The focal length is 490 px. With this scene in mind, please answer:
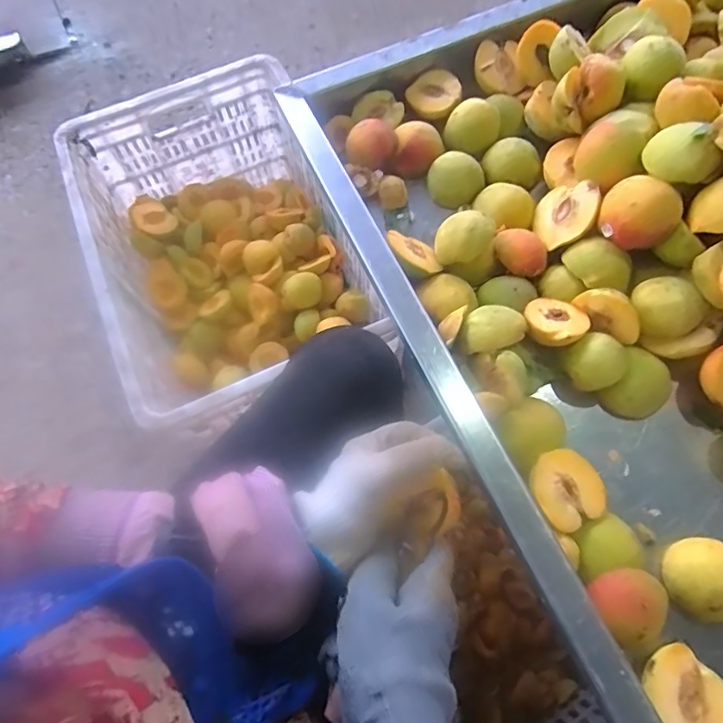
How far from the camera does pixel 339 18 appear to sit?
50.19 inches

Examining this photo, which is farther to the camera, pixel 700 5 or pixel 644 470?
pixel 700 5

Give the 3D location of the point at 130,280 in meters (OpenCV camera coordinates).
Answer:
(-0.361, -0.126, 0.773)

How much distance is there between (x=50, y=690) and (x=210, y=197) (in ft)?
2.930

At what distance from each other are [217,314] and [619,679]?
0.732 m

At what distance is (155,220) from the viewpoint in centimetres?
88.8

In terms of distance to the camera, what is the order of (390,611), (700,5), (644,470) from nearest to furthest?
1. (390,611)
2. (644,470)
3. (700,5)

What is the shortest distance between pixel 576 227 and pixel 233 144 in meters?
0.697

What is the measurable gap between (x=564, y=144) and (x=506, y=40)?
5.98 inches

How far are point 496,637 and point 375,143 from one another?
1.900 ft

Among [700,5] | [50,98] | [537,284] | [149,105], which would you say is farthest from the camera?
[50,98]

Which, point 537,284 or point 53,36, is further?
point 53,36

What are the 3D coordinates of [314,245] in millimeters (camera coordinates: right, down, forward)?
(-80, -197, 839)

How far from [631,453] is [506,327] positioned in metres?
0.149

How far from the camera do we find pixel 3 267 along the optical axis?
1.043m

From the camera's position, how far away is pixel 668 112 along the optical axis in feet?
1.385

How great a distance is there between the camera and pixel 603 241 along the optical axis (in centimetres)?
42.5

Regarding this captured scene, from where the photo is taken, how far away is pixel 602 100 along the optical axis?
0.458 m

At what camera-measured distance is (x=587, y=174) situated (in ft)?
1.445

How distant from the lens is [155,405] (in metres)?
0.585

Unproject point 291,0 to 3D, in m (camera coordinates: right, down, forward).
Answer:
(-0.193, -0.993, 1.358)

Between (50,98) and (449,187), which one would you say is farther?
(50,98)

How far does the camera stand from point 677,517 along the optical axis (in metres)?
0.381
